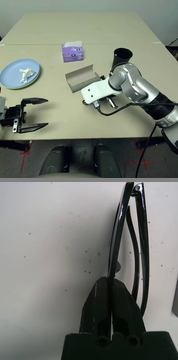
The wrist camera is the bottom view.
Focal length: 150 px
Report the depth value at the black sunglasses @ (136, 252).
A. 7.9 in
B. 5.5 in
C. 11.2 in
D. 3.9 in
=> B
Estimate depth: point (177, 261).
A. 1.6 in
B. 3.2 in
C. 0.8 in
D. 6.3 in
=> D
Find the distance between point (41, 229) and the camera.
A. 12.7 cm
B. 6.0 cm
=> A
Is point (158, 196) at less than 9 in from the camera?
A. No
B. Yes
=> B
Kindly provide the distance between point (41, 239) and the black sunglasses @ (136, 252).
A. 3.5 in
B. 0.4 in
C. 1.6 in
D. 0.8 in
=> A
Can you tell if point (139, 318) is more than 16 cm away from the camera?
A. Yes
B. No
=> B
